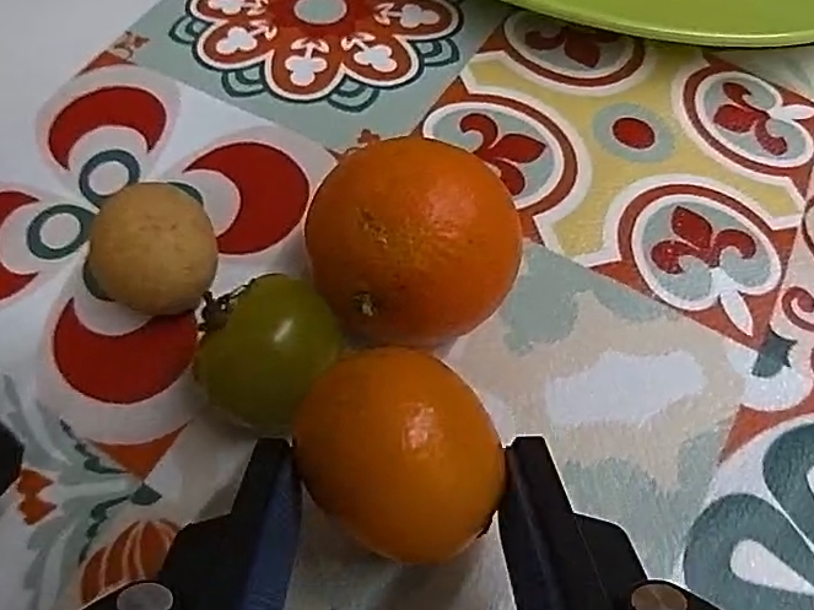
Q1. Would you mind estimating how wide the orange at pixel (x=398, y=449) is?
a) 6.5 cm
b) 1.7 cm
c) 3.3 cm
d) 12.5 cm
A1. c) 3.3 cm

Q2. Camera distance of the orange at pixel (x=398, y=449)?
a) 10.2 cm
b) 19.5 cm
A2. a) 10.2 cm

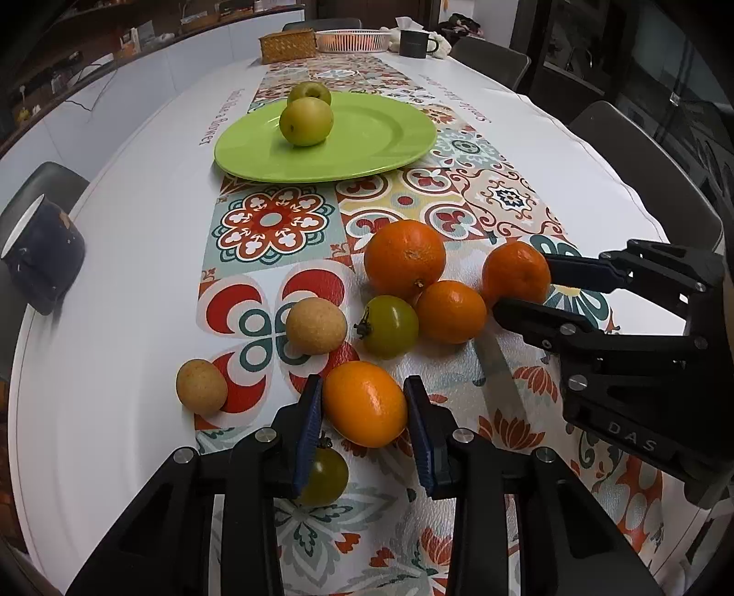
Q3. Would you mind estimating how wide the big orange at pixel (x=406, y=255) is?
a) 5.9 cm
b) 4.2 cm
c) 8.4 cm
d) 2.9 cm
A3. b) 4.2 cm

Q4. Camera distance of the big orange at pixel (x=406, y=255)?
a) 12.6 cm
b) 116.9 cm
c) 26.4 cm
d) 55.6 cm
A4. a) 12.6 cm

